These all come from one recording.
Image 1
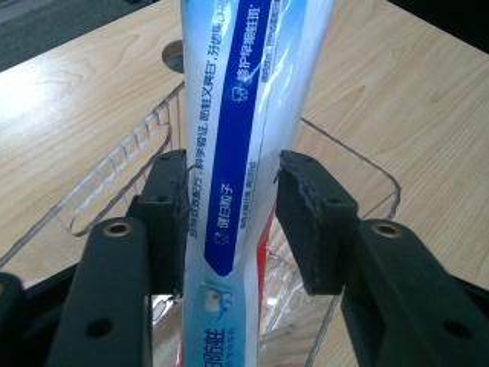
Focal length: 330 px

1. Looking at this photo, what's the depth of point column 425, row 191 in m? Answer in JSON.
{"result_m": 0.265}
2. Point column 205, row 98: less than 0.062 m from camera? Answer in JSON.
{"result": false}
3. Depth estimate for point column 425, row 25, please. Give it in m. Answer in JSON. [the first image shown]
{"result_m": 0.388}
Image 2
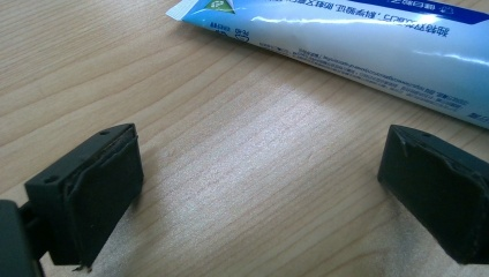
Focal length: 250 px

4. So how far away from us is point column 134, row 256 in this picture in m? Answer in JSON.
{"result_m": 0.088}
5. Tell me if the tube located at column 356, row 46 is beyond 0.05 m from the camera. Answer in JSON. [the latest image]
{"result": true}
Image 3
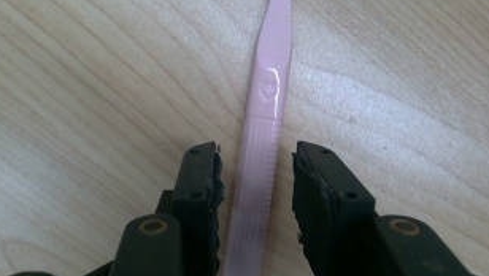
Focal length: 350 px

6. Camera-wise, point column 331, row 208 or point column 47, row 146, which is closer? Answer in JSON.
{"result": "point column 331, row 208"}
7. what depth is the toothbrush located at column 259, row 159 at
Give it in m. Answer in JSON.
{"result_m": 0.123}
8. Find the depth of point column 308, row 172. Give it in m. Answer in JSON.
{"result_m": 0.087}
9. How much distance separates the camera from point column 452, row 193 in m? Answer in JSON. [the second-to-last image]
{"result_m": 0.063}
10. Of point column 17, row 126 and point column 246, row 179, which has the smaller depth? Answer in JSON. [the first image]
{"result": "point column 246, row 179"}
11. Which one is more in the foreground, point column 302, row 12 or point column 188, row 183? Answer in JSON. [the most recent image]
{"result": "point column 188, row 183"}
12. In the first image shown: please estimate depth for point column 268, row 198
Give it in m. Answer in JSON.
{"result_m": 0.107}
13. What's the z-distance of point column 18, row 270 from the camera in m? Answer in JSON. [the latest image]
{"result_m": 0.124}
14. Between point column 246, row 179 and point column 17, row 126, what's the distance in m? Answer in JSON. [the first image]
{"result_m": 0.223}
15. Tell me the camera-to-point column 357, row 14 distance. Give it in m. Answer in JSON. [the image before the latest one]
{"result_m": 0.097}
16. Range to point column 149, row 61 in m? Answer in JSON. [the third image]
{"result_m": 0.122}
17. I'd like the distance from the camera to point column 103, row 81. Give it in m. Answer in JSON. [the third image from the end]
{"result_m": 0.270}
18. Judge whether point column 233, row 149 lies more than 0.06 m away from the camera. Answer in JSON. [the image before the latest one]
{"result": true}
